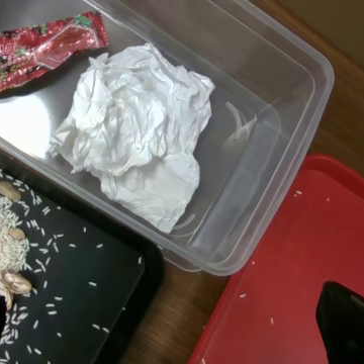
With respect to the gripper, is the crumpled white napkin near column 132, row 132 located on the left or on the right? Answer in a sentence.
To center on the crumpled white napkin near column 132, row 132, the arm must translate left.

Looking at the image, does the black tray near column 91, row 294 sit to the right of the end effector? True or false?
False

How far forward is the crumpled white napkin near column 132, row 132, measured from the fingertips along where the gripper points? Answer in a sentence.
In the gripper's forward direction, the gap from the tips to the crumpled white napkin near column 132, row 132 measures 20.2 centimetres.

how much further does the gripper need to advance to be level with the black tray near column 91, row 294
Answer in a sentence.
The remaining forward travel before the fingers are even with the black tray near column 91, row 294 is 14.2 centimetres.

